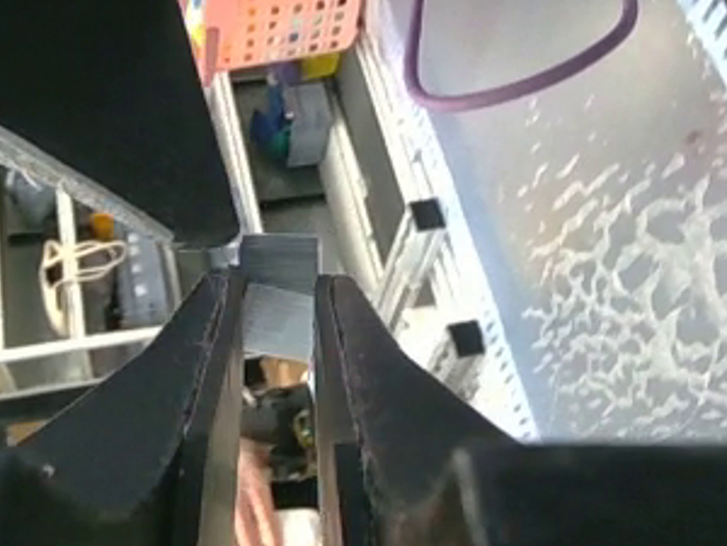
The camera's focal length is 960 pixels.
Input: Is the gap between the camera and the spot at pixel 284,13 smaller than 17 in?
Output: no
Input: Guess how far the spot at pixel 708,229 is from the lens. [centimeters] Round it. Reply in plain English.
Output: The spot at pixel 708,229 appears at a camera distance of 47 cm.
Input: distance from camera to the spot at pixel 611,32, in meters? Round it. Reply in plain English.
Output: The range from the camera to the spot at pixel 611,32 is 0.52 m.
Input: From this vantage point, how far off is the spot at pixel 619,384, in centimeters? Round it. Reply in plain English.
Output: The estimated depth of the spot at pixel 619,384 from the camera is 58 cm.
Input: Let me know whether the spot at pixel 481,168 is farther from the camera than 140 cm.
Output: no
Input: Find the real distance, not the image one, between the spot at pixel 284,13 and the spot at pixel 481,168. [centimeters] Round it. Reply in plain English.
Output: The segment joining the spot at pixel 284,13 and the spot at pixel 481,168 has a length of 30 cm.
